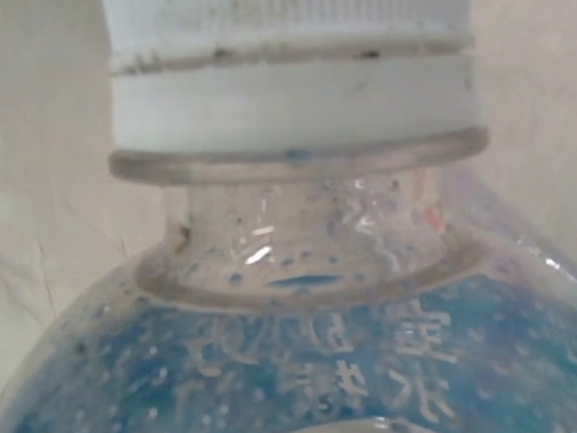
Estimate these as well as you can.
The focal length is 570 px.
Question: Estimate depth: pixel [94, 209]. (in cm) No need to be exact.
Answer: roughly 31 centimetres

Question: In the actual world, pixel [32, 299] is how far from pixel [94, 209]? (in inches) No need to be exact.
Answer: roughly 2 inches

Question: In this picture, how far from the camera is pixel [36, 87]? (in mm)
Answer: roughly 335 millimetres

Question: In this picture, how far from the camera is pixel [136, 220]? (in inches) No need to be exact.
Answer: roughly 12 inches

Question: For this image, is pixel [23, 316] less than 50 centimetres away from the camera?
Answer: yes

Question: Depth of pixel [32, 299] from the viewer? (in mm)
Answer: roughly 287 millimetres

